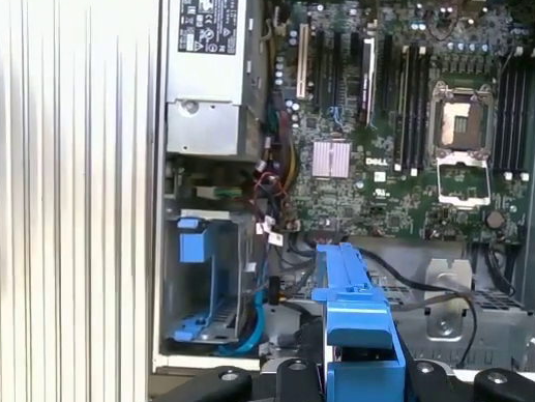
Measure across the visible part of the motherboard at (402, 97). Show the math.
Physical span ≈ 28.4 cm
Edge pixels: (395, 236), (408, 0)
Apparent span = sqrt((408 - 395)^2 + (236 - 0)^2) = 236 px
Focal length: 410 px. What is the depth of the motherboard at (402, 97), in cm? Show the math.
Depth = focal length * physical span / apparent span = 410 * 28.4 / 236 = 49.3 cm
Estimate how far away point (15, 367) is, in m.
0.54
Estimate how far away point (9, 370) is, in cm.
54.1
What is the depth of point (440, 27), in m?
0.48
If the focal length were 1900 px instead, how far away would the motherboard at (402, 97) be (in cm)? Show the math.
Depth = focal length * physical span / apparent span = 1900 * 28.4 / 236 = 228.6 cm
